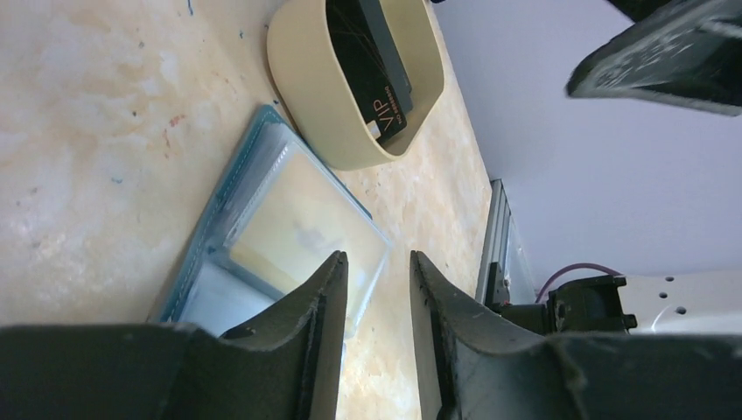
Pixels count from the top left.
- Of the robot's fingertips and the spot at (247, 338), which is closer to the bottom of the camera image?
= the spot at (247, 338)
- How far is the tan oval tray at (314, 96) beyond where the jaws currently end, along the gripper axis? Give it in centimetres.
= 8.3
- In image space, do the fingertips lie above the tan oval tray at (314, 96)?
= no
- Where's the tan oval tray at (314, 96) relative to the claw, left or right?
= left
